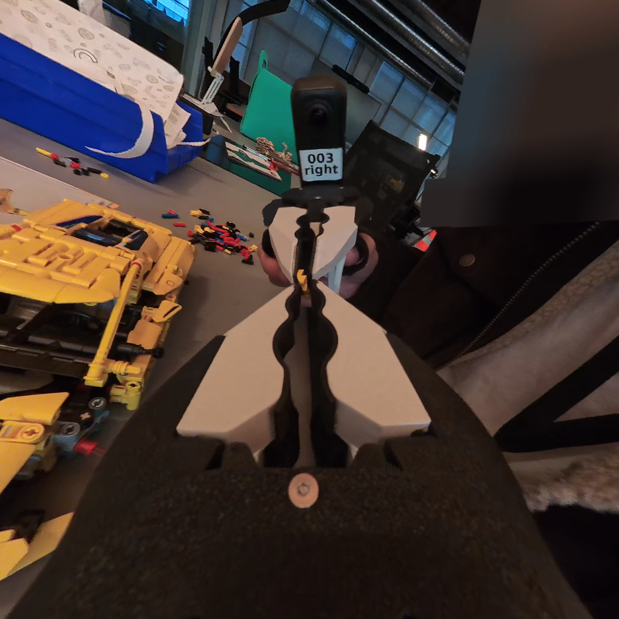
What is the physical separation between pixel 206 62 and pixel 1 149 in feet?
10.014

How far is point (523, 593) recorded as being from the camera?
0.126 feet

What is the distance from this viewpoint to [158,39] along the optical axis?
4.599 meters

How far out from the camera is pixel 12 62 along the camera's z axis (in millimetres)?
325

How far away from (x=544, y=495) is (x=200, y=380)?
20.4 cm

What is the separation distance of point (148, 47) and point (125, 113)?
655.8cm

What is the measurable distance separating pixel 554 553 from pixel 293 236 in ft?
0.821

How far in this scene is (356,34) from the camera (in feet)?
16.328

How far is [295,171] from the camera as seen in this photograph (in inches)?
42.64

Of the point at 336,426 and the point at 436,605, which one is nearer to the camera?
the point at 436,605

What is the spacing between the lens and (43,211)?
0.670ft

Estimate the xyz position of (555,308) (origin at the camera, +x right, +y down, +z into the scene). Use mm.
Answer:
(198, -1, 209)

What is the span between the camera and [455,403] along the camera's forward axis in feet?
0.232

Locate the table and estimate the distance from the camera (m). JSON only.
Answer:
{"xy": [217, 291], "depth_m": 0.302}

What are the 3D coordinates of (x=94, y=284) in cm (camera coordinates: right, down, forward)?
(-12.5, -1.5, 15.2)

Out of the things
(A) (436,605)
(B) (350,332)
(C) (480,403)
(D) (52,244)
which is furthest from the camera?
(C) (480,403)

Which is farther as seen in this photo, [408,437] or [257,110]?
[257,110]

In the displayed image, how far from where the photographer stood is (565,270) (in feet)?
0.669
